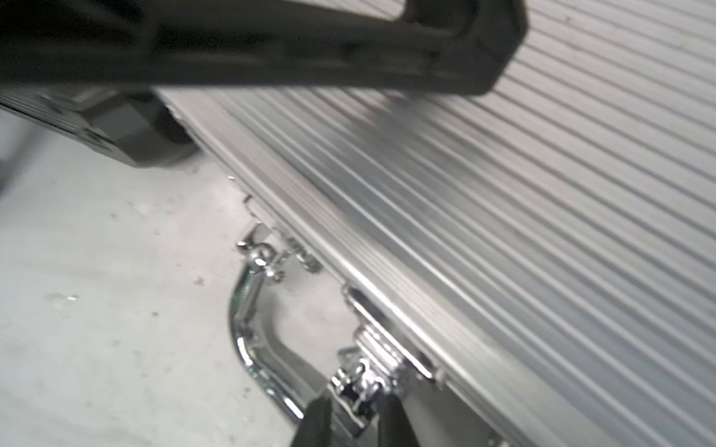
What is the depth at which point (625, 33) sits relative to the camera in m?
0.09

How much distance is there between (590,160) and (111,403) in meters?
0.17

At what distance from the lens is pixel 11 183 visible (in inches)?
7.46

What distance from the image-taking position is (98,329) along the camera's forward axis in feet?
0.49

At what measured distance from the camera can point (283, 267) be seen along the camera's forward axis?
143 millimetres

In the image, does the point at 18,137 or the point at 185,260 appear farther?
the point at 18,137

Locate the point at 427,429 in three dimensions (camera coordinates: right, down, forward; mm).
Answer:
(20, 56, 115)

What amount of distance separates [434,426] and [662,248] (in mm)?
76

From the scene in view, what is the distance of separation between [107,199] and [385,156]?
15.2 centimetres

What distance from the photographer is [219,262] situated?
0.498ft

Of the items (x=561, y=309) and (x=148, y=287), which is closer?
(x=561, y=309)

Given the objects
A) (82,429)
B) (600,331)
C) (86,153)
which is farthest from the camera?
(86,153)

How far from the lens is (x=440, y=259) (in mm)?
75

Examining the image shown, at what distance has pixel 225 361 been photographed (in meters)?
0.14

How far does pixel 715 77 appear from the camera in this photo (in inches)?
3.27

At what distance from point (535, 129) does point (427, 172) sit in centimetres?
2.6

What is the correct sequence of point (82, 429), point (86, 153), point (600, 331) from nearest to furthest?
point (600, 331) < point (82, 429) < point (86, 153)

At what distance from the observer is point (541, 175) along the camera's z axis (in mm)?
78

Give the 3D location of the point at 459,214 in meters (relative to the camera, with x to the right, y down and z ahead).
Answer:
(0.021, -0.002, 0.078)

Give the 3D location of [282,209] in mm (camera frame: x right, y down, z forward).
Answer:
(-17, -3, 86)

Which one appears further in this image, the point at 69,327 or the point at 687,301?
the point at 69,327

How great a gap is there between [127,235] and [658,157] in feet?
0.61

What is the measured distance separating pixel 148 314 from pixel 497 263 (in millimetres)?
134
